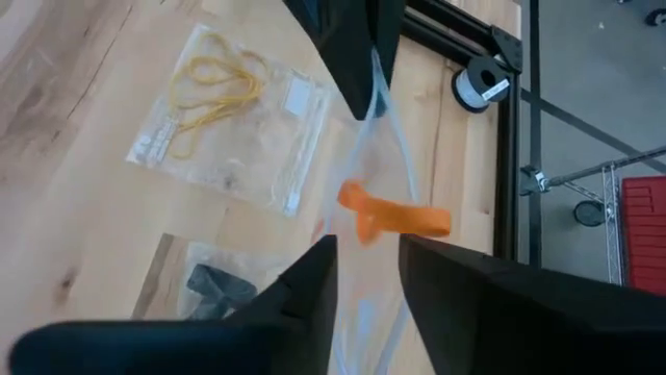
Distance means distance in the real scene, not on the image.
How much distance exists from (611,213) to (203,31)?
1296 millimetres

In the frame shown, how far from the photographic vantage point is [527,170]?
1337 mm

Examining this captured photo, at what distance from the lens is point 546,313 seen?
0.046 meters

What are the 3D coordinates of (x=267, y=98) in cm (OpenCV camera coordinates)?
(-7.0, -9.5, 35.1)

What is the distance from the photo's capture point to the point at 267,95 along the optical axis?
35.2 centimetres

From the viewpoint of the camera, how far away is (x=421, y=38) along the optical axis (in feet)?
1.479

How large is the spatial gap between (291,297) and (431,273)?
0.037 meters

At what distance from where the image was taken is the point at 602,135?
1841mm

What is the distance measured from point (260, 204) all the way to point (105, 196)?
127mm

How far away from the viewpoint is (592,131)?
5.960 ft

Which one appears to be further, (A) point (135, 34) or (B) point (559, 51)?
(B) point (559, 51)

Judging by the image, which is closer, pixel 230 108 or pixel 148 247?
pixel 148 247

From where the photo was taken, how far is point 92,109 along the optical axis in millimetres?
288

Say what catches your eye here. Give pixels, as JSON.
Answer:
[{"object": "orange rubber band", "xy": [401, 220]}]

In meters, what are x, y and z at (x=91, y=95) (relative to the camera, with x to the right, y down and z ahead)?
(-0.212, -0.082, 0.290)

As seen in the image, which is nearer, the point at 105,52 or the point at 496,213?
the point at 105,52

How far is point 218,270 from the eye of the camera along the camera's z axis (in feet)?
0.922

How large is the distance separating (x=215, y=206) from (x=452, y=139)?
0.302 metres
